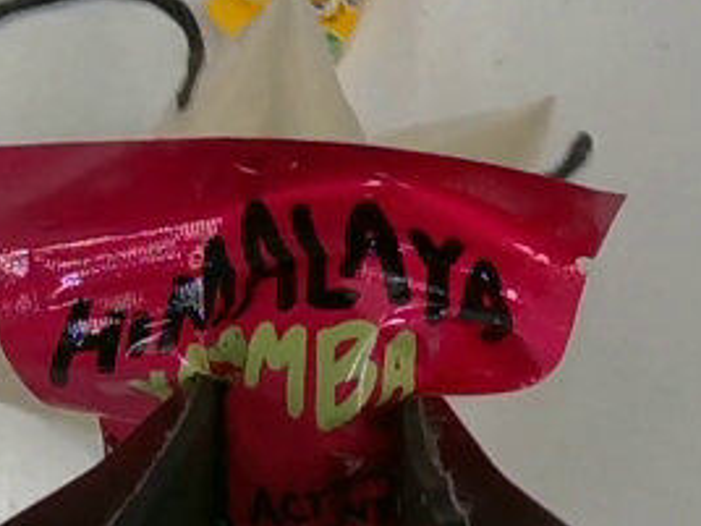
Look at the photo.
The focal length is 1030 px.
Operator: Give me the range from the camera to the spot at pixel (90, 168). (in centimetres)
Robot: It's roughly 13.6 cm from the lens.
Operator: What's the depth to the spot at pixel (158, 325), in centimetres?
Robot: Depth: 13.9 cm.
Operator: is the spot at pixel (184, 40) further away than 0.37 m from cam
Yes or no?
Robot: yes
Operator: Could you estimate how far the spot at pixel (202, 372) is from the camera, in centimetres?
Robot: The spot at pixel (202, 372) sits about 13.9 cm away.
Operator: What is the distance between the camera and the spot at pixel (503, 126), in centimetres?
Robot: Maybe 48.0 cm.
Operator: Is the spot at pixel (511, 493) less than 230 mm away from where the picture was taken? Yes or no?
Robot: yes
